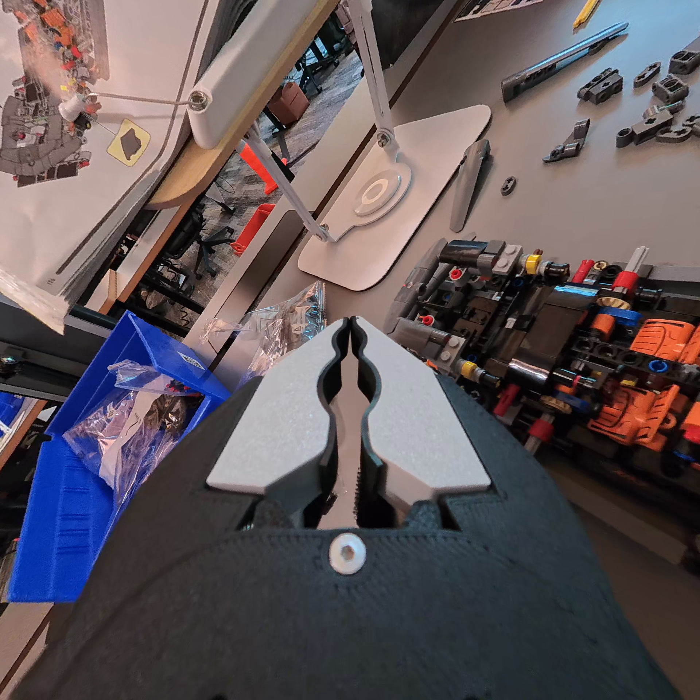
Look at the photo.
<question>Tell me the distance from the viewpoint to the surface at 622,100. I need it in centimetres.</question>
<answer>20.6 cm</answer>
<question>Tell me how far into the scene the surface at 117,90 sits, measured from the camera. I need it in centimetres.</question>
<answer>18.7 cm</answer>
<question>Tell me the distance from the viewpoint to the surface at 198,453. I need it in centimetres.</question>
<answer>7.0 cm</answer>
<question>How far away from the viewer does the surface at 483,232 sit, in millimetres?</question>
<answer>231 mm</answer>
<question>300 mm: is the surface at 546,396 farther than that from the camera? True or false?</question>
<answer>False</answer>
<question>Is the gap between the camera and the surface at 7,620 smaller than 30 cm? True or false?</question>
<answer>False</answer>
